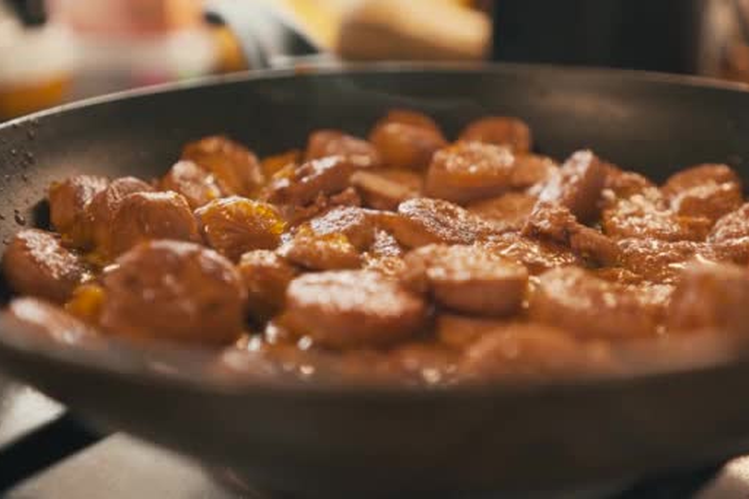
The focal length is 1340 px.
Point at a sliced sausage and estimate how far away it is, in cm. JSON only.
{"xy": [532, 355], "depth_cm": 29.5}
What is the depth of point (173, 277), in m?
0.318
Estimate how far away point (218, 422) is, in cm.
28.2
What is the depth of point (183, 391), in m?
0.272
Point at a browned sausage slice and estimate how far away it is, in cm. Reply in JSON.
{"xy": [738, 301], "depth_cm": 30.7}
